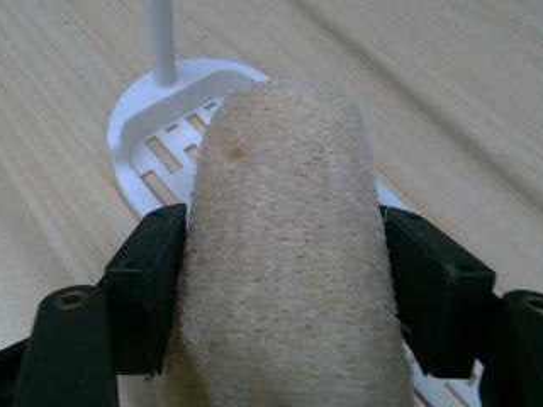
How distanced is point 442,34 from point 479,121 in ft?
0.17

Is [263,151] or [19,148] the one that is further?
[19,148]

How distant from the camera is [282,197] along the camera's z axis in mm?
66

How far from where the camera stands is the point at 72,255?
10.9cm

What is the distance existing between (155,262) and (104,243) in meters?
0.06

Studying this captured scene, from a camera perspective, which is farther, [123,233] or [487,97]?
[487,97]

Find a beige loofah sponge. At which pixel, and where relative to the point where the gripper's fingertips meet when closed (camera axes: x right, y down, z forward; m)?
[284, 255], offset (0.002, 0.000, -0.052)

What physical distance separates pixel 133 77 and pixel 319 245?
4.60 inches

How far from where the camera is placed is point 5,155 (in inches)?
4.66

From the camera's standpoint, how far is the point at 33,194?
11.5 centimetres

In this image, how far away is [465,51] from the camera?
18.7 cm

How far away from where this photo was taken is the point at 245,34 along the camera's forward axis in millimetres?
165

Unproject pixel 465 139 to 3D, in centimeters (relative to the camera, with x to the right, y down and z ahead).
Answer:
(8.1, -2.7, 16.1)

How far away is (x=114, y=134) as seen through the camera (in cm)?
11.4

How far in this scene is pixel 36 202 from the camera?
0.373ft

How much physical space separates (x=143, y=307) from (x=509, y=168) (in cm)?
15.7

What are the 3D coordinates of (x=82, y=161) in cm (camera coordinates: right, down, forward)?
(-6.6, -1.4, 12.3)

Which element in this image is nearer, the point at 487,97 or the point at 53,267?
the point at 53,267
